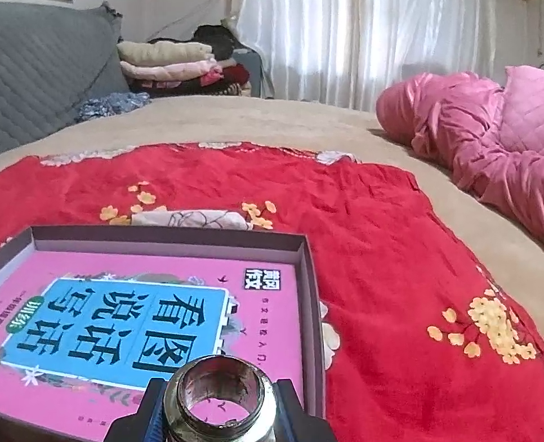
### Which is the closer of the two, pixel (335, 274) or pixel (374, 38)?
Pixel (335, 274).

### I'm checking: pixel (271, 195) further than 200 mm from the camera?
Yes.

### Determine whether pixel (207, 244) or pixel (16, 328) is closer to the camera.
Pixel (16, 328).

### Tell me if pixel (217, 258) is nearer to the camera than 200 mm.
No.

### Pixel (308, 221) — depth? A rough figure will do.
Approximately 428 mm.

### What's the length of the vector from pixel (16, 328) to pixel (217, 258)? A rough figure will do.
Approximately 195 mm.

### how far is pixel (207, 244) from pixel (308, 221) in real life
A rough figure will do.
Approximately 148 mm.

